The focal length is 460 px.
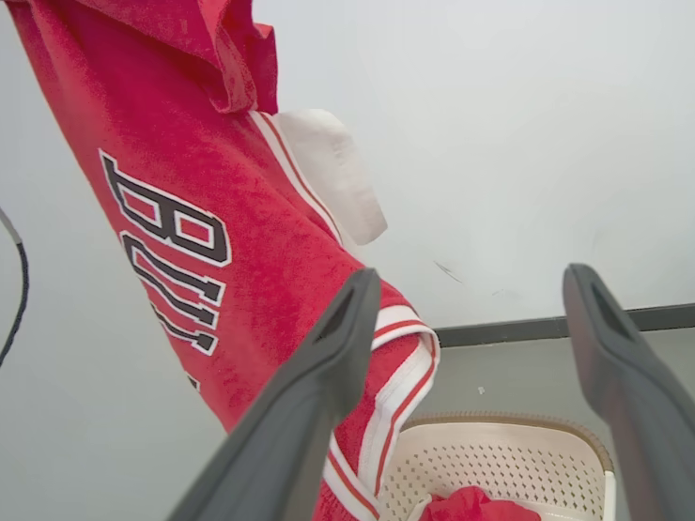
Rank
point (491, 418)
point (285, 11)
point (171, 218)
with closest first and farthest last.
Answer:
point (171, 218)
point (491, 418)
point (285, 11)

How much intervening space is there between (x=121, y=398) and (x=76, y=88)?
2.135 ft

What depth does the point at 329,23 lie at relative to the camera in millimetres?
616

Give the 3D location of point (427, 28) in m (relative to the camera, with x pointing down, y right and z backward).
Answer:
(-0.284, 0.097, -0.557)

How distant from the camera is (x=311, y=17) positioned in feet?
2.039

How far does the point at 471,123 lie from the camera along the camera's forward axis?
599 millimetres

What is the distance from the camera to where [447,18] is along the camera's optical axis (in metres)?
0.537

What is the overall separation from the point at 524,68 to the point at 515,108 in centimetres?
5.0

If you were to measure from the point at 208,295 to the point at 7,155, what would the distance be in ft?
1.930

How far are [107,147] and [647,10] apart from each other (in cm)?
50.9

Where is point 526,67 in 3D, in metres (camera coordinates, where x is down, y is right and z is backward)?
(-0.233, 0.211, -0.523)

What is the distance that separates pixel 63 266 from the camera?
700 mm

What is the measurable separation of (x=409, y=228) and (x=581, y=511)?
1.523ft

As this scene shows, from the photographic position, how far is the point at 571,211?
60.3 centimetres

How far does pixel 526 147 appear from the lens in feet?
1.910

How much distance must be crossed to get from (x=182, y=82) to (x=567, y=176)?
0.517 m

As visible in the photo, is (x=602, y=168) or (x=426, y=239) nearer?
(x=602, y=168)

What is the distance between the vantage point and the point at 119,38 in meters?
0.205

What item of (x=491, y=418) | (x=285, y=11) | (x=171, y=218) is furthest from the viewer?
(x=285, y=11)

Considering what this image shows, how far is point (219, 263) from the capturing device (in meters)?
0.215

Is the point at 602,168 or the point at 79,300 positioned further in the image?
the point at 79,300

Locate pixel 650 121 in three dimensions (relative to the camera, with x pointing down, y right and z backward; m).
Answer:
(-0.166, 0.354, -0.487)

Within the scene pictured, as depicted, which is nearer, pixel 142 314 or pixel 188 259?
pixel 188 259
